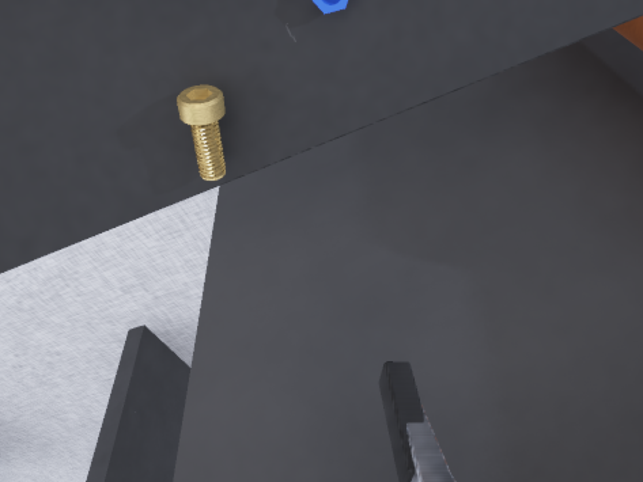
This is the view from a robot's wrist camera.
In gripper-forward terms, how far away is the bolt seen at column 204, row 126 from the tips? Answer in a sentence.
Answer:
I'd say 11.9 centimetres.
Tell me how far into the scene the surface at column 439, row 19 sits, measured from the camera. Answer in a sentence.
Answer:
The camera is 18.3 centimetres from the surface at column 439, row 19.
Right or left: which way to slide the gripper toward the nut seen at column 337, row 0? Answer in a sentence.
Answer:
It's right for the nut seen at column 337, row 0.
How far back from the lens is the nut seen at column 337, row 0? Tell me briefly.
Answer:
Somewhere near 17.5 centimetres.
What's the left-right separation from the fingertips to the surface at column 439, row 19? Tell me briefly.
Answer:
8.3 centimetres right, roughly.
